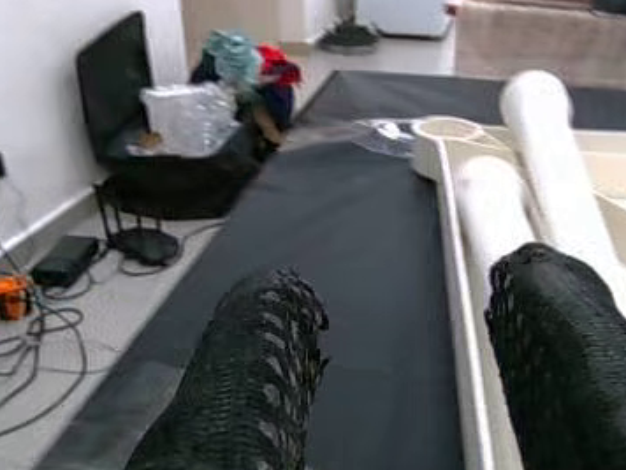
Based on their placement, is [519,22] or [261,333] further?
[519,22]

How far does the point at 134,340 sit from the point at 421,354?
5.70 inches

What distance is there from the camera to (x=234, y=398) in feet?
0.23

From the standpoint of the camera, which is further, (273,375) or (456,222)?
(456,222)

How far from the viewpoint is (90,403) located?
12.72 inches

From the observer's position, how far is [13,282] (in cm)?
147.0

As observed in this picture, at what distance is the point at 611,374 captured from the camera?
0.221 ft

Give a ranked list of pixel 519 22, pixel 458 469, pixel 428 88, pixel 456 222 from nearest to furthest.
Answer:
pixel 458 469 → pixel 456 222 → pixel 428 88 → pixel 519 22

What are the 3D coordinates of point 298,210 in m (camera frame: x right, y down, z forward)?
(-0.010, -0.017, 0.493)

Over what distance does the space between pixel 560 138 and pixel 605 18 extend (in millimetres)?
799

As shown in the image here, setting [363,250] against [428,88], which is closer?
[363,250]

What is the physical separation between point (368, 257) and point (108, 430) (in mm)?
189

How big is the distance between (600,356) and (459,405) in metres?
0.25

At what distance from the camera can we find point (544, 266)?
0.301ft

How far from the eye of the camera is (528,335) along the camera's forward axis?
0.09 m

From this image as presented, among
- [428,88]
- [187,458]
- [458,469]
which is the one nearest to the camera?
[187,458]

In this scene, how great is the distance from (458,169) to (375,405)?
0.711 feet

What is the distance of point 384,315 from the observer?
1.244 feet

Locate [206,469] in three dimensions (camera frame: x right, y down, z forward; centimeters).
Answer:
(-0.9, 2.0, 6.2)

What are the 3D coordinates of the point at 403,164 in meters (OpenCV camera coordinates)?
(0.071, -0.055, 0.558)

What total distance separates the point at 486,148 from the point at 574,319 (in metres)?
0.42

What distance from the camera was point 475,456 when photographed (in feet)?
0.82

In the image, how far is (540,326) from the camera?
3.22 inches
